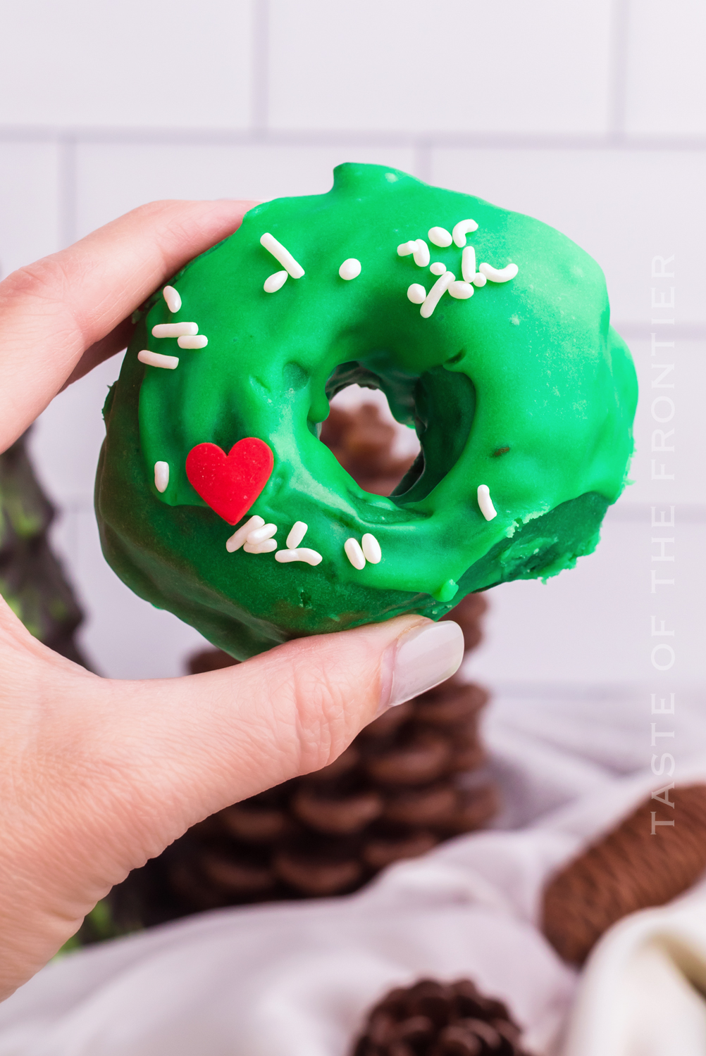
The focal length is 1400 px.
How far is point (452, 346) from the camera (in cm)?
20.9
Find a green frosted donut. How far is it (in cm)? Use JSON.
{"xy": [435, 372], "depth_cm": 21.5}
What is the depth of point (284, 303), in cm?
20.7
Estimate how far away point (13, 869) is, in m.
0.187
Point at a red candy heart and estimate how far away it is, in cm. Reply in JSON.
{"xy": [230, 475], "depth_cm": 20.1}
